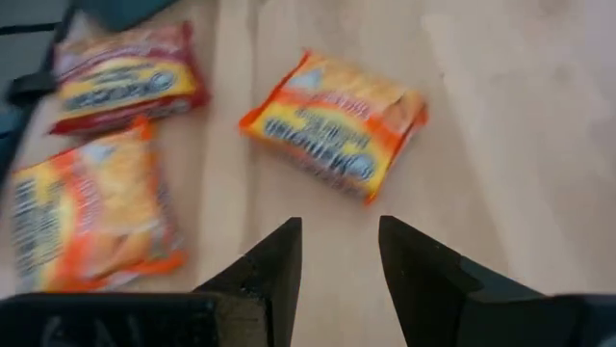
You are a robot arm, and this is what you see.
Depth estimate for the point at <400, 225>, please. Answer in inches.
3.8

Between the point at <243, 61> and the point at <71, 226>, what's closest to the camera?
point at <71, 226>

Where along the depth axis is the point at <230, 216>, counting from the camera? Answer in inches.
10.0

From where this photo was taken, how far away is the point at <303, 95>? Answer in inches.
10.6

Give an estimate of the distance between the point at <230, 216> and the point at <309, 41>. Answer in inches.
8.3

